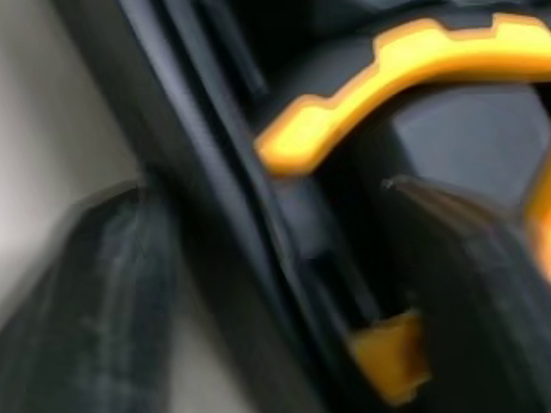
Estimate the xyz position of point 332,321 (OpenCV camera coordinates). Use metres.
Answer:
(0.007, 0.014, 0.086)

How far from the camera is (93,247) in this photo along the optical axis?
0.070m

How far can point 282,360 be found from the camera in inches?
3.47

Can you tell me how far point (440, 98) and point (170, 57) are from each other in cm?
4.6

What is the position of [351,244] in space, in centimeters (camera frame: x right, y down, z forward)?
(1.1, 0.5, 9.7)

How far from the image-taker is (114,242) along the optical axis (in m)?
0.071

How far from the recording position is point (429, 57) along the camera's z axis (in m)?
0.102

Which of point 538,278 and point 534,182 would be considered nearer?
point 538,278

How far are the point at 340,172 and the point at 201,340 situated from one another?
32 millimetres

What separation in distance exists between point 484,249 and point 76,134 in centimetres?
5.7

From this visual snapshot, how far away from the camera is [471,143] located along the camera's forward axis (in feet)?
0.354

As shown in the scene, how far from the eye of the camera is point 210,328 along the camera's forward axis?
0.100m

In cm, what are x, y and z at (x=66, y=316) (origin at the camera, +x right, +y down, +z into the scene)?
(-1.9, 1.0, 6.2)

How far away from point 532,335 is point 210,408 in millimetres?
53

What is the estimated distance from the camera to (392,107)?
3.99 inches

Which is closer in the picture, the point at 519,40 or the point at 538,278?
the point at 538,278

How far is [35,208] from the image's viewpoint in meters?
0.092

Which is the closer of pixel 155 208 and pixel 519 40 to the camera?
pixel 155 208

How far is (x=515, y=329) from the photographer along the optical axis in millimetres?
64

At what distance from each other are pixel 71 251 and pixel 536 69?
8.4 cm
